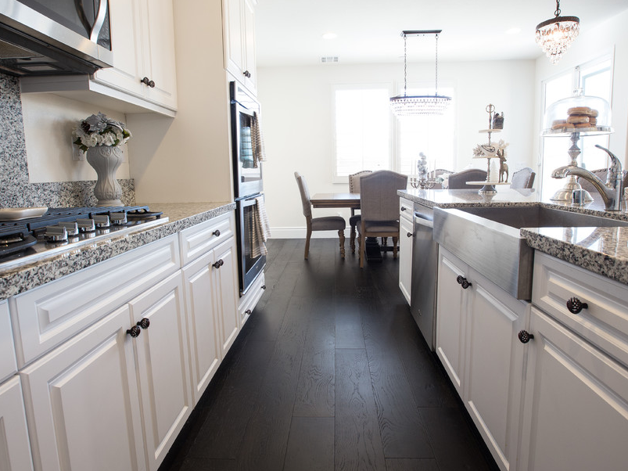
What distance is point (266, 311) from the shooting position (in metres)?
3.09

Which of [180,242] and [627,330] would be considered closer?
[627,330]

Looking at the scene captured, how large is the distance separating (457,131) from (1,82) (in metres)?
5.82

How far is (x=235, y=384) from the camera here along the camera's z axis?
202 centimetres

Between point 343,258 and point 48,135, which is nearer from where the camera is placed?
point 48,135

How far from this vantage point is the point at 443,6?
4.10 m

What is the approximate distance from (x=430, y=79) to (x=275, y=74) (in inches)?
91.1

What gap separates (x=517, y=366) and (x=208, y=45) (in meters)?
2.12

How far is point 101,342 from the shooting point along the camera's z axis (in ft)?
3.32

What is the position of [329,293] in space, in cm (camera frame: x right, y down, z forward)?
(13, 49, 351)

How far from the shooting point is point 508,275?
113 cm

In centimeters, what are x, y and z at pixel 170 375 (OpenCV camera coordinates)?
(-50, 48, 143)

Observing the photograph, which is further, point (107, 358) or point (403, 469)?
point (403, 469)

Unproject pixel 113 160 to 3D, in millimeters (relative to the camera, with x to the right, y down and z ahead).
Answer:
(-914, -340, 1874)

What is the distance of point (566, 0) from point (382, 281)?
10.9 ft

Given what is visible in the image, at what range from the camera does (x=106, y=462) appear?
40.1 inches

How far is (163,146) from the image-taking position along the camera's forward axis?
7.74ft

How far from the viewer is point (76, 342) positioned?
0.91 meters

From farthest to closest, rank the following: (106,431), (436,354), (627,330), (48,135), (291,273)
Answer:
(291,273) → (436,354) → (48,135) → (106,431) → (627,330)

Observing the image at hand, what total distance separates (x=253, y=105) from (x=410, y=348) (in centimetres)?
189

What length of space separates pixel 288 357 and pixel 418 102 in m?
3.58

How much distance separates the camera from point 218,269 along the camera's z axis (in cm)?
204

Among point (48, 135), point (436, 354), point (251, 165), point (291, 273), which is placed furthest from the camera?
point (291, 273)
